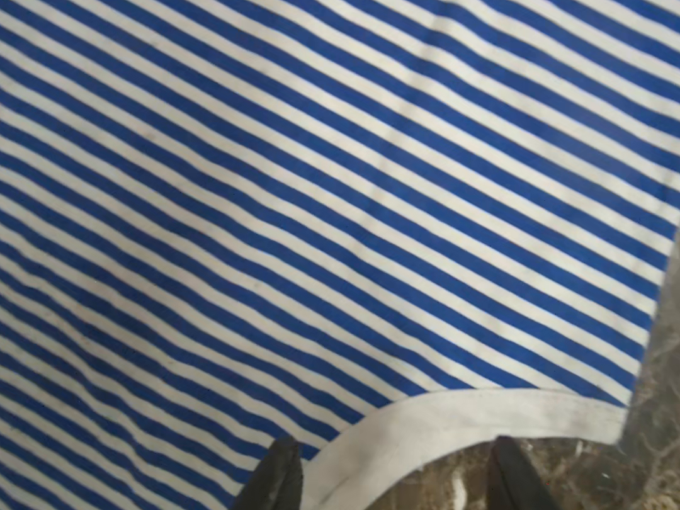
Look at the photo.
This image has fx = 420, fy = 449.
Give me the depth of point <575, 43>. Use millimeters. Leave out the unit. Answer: 126
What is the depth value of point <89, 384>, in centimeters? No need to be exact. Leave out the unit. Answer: 18
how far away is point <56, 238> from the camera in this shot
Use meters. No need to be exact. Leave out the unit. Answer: 0.17
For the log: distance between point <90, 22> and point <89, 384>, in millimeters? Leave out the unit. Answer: 126
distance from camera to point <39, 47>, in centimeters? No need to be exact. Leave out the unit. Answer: 16
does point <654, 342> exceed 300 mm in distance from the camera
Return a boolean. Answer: false
